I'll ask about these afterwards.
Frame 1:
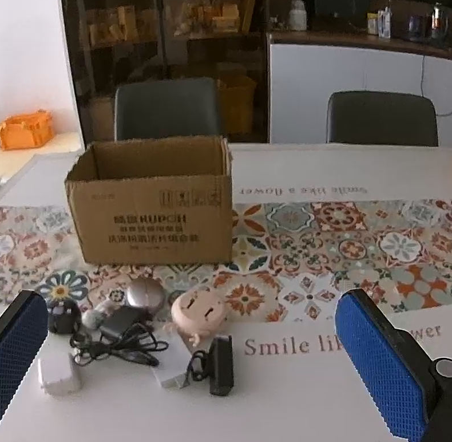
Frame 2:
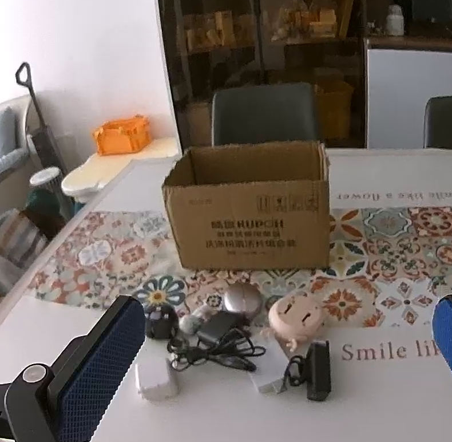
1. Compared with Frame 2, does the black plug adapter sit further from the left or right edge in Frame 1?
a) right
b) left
a) right
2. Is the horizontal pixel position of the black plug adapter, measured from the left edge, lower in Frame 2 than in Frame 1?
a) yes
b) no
b) no
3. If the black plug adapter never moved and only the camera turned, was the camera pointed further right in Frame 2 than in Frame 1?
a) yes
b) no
b) no
